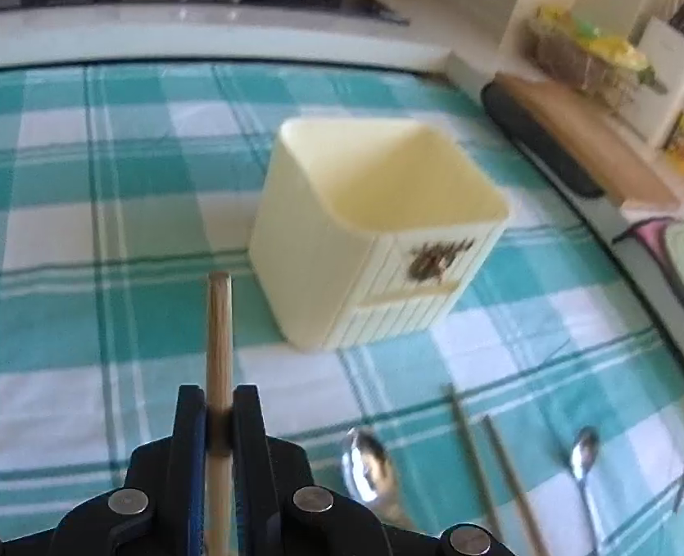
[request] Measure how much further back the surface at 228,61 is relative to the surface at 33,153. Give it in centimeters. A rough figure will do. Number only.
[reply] 24
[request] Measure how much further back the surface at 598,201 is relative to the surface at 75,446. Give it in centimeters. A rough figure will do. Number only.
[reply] 36
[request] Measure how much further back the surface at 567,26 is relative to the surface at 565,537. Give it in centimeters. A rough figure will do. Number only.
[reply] 56
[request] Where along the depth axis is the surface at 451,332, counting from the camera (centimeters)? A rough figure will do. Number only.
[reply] 45
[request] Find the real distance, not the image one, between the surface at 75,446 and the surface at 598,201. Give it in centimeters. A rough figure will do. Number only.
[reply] 67
